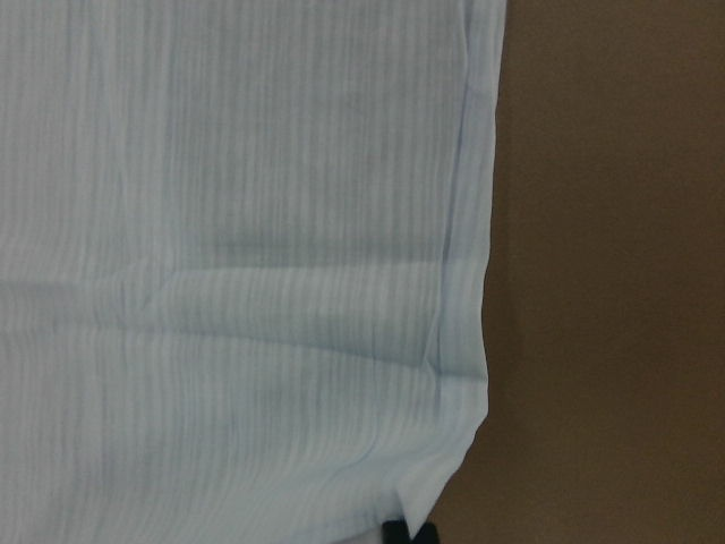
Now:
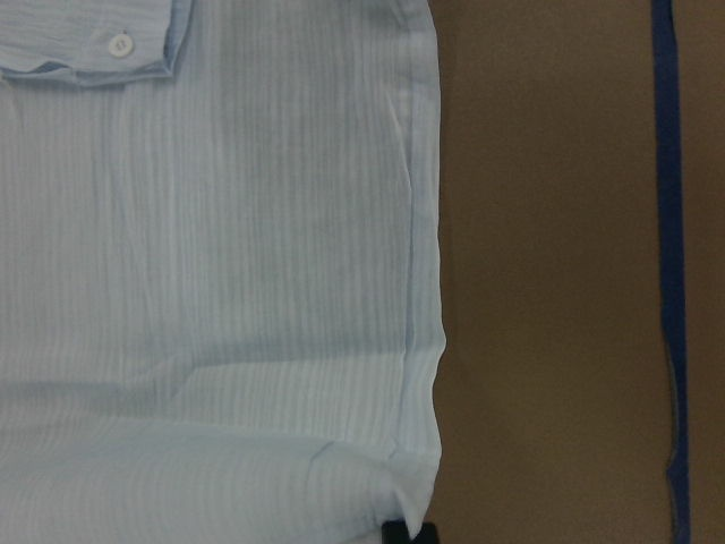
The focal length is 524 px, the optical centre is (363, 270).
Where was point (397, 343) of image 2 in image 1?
[432, 250]
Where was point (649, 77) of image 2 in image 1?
out of view
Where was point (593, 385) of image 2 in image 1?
[669, 312]
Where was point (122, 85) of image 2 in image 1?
out of view
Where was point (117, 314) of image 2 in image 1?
[82, 199]
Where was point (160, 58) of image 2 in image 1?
out of view
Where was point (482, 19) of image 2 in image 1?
out of view
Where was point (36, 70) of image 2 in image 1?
out of view
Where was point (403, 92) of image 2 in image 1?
out of view
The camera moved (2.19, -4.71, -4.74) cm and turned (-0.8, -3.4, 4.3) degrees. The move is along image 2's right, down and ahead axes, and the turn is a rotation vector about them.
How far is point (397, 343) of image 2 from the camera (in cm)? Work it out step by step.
Match in image 1: (432, 250)
Lens distortion: small
Corrected for the turn = (432, 250) rotated by (0.8, 3.4, -4.3) degrees = (462, 236)
Parallax in y = 236 - 343 = -107 px
Pixels from centre = 236 - 270 = -34 px
Depth = (focal length * move down - pixels from centre * move ahead) / parallax = (524 * (-4.71) - (-34) * (-4.74)) / (-107) = (-2468.04 - 161.16) / (-107) = -2629.2 / (-107) = 24.6 cm
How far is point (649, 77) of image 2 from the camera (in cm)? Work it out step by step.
Match in image 1: out of view, so can't triangulate
Depth ~ 22.1 cm
